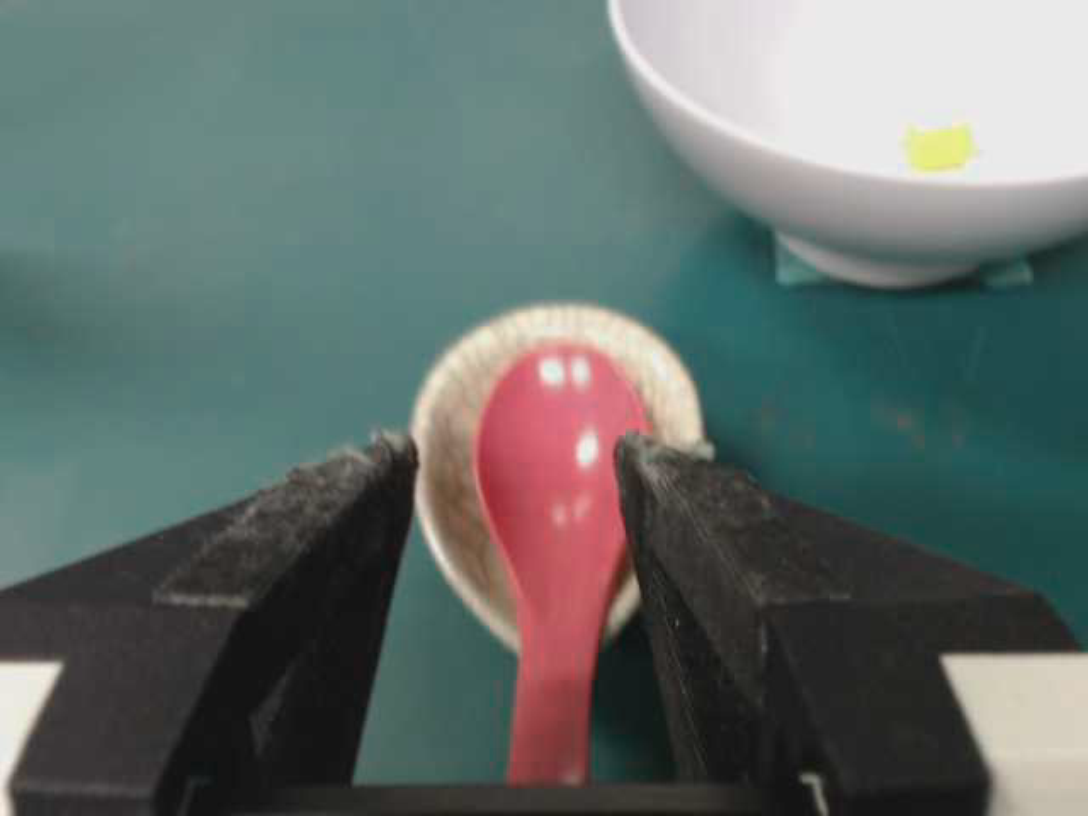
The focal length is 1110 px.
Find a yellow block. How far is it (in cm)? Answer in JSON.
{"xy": [937, 150], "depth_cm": 30.1}
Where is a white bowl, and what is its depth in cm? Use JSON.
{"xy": [765, 153], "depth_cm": 22.9}
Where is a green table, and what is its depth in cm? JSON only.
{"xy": [257, 204], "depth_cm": 33.8}
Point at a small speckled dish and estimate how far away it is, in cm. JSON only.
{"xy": [454, 400], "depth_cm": 25.2}
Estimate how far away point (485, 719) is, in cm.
22.4
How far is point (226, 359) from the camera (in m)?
0.295
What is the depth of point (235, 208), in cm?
33.7
